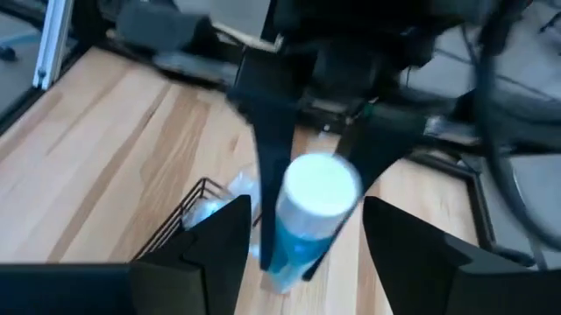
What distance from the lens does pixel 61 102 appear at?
0.400 meters

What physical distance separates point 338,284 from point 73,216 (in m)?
0.340

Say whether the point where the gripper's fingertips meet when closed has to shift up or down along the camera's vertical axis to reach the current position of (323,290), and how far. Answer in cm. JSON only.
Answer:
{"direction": "down", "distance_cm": 15.4}

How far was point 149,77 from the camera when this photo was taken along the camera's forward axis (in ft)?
1.535

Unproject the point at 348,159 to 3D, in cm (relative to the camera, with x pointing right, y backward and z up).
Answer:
(2.8, -11.5, 0.0)

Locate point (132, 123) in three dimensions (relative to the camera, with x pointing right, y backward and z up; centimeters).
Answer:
(-21.6, -41.5, 5.1)

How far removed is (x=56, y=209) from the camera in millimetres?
330

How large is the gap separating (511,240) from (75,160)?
2.255ft

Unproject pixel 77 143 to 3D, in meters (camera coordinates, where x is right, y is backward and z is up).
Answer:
(-0.270, -0.376, 0.020)

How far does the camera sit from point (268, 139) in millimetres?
117

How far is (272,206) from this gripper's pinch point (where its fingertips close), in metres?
0.019

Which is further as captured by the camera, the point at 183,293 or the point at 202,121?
the point at 202,121

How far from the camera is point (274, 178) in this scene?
0.394ft

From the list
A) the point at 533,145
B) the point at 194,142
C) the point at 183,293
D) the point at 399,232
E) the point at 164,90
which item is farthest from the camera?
the point at 164,90

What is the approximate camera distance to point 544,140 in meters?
0.103

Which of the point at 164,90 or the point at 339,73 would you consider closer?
the point at 339,73

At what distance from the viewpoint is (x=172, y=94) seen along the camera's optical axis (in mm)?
465

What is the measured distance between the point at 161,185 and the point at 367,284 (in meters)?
0.312

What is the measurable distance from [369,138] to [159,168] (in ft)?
1.143

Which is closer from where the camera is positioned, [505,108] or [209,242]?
[209,242]

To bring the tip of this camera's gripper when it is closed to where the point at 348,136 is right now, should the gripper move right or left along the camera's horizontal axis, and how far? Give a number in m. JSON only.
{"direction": "right", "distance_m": 0.018}

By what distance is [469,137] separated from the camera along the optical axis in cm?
12.5

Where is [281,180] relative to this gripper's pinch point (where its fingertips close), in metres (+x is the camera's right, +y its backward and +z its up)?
(-0.010, -0.011, 0.009)

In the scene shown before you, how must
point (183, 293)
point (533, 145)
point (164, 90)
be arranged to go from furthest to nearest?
point (164, 90)
point (533, 145)
point (183, 293)

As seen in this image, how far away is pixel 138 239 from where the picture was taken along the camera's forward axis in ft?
1.110

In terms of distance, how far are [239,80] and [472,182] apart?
0.588m
